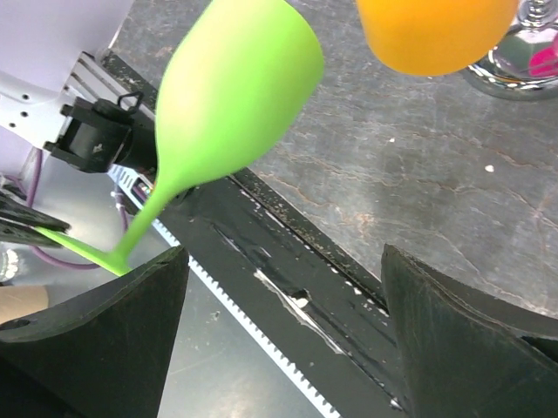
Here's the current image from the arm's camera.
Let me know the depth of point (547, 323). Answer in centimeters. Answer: ~7.3 cm
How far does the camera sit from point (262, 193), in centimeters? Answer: ~46.9 cm
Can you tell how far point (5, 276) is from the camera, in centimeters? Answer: ~70.6 cm
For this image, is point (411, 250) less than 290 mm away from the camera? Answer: nope
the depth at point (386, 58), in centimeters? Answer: ~20.7 cm
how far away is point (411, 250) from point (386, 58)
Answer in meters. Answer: ~0.219 m
